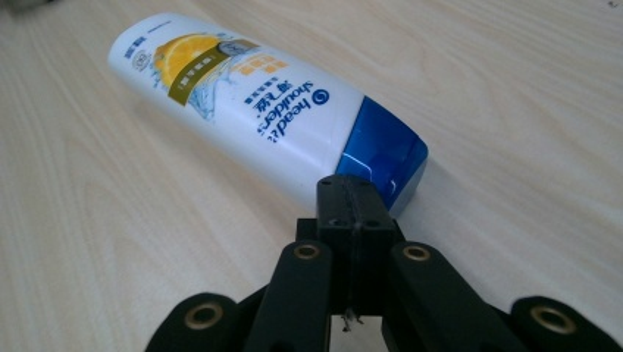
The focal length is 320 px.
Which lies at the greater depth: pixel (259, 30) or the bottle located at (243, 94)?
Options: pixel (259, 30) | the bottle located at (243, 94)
pixel (259, 30)
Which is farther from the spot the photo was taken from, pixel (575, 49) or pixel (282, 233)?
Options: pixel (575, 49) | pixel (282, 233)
pixel (575, 49)
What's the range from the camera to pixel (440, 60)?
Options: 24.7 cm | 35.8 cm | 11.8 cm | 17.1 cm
17.1 cm
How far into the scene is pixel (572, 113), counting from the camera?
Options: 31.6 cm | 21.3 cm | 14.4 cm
14.4 cm
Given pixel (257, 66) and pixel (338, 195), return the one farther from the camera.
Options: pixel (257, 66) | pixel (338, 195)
pixel (257, 66)
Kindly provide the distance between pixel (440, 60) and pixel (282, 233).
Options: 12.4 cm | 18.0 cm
12.4 cm
